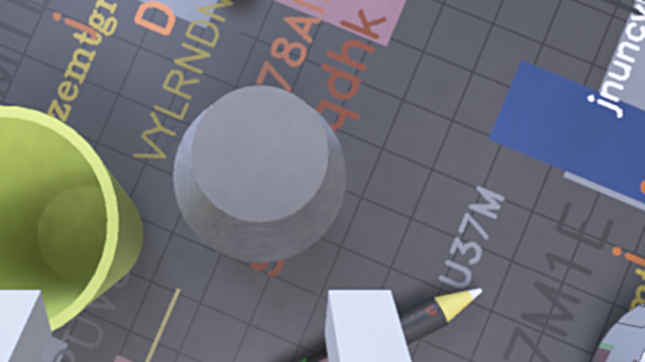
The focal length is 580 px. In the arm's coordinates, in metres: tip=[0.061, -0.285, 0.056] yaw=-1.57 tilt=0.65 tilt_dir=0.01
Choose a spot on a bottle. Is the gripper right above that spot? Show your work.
Bottle: at (259, 174)
Where the gripper would land if lowered vertically: (227, 276)
Offset right in the picture ≈ 0.014 m
Offset up in the picture ≈ 0.027 m
Picture right, in the arm's axes = (cos(yaw), sin(yaw)) = (cos(-1.57), sin(-1.57)) = (0.001, -1.000)
Picture up, in the arm's axes = (-sin(yaw), cos(yaw)) = (1.000, 0.001)
Move = offset right × picture right + offset up × picture up = 0.014 × (0.001, -1.000) + 0.027 × (1.000, 0.001) = (0.027, -0.014) m
Target = tip + move = (0.061, -0.285) + (0.027, -0.014) = (0.088, -0.299) m
Distance to move = √(0.027² + (-0.014)²) = 0.030 m
Lined up (within 0.02 m)? 0.030 ≥ 0.02, so no
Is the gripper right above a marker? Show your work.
Marker: at (413, 328)
Where the gripper would land if lowered vertically: (227, 276)
Offset right in the picture ≈ 0.075 m
Offset up in the picture ≈ -0.020 m
Picture right, in the arm's axes = (cos(yaw), sin(yaw)) = (cos(-1.57), sin(-1.57)) = (0.001, -1.000)
Picture up, in the arm's axes = (-sin(yaw), cos(yaw)) = (1.000, 0.001)
Move = offset right × picture right + offset up × picture up = 0.075 × (0.001, -1.000) + (-0.020) × (1.000, 0.001) = (-0.020, -0.075) m
Target = tip + move = (0.061, -0.285) + (-0.020, -0.075) = (0.041, -0.360) m
Distance to move = √((-0.020)² + (-0.075)²) = 0.078 m
Lined up (within 0.02 m)? 0.078 ≥ 0.02, so no
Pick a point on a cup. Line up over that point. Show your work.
Cup: at (6, 216)
Where the gripper would land if lowered vertically: (227, 276)
Offset right in the picture ≈ -0.082 m
Offset up in the picture ≈ 0.023 m
Picture right, in the arm's axes = (cos(yaw), sin(yaw)) = (cos(-1.57), sin(-1.57)) = (0.001, -1.000)
Picture up, in the arm's axes = (-sin(yaw), cos(yaw)) = (1.000, 0.001)
Move = offset right × picture right + offset up × picture up = -0.082 × (0.001, -1.000) + 0.023 × (1.000, 0.001) = (0.023, 0.082) m
Target = tip + move = (0.061, -0.285) + (0.023, 0.082) = (0.084, -0.203) m
Distance to move = √(0.023² + 0.082²) = 0.085 m
Lined up before the move (within 0.02 m)? 0.085 ≥ 0.02, so no
